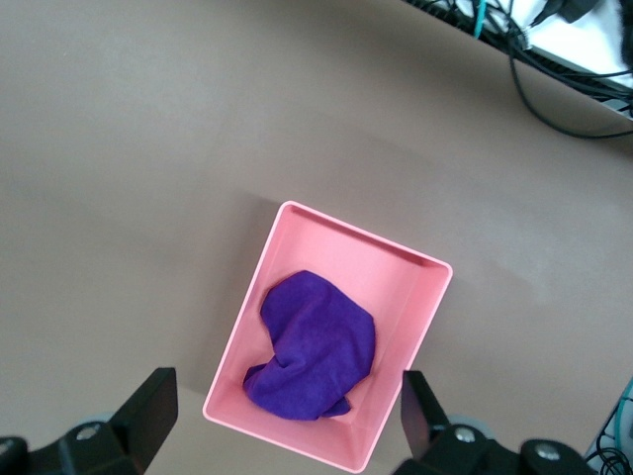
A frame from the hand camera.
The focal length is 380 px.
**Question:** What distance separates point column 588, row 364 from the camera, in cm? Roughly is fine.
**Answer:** 62

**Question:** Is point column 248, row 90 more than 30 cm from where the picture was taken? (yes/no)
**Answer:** Yes.

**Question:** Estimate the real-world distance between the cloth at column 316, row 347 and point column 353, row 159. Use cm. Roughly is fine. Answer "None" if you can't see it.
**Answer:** 29

